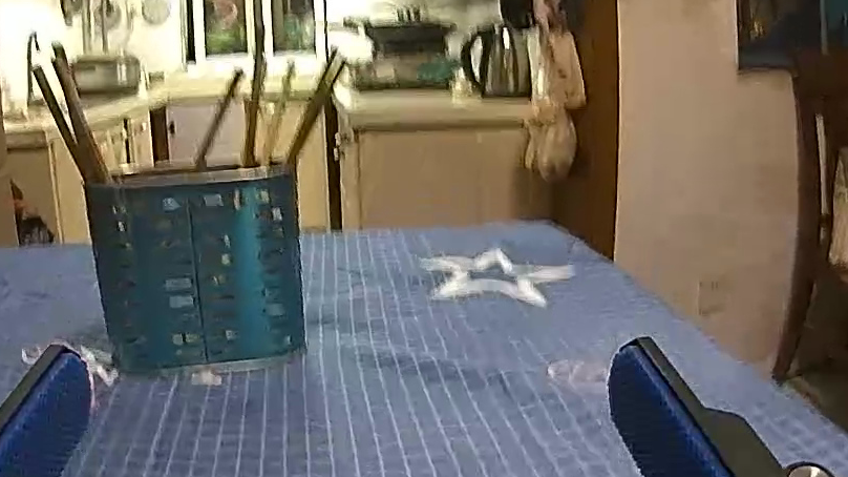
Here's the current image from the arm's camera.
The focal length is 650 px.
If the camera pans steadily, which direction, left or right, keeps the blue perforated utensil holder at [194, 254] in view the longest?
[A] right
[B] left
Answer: [B] left
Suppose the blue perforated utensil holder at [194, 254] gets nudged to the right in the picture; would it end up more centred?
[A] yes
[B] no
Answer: [A] yes
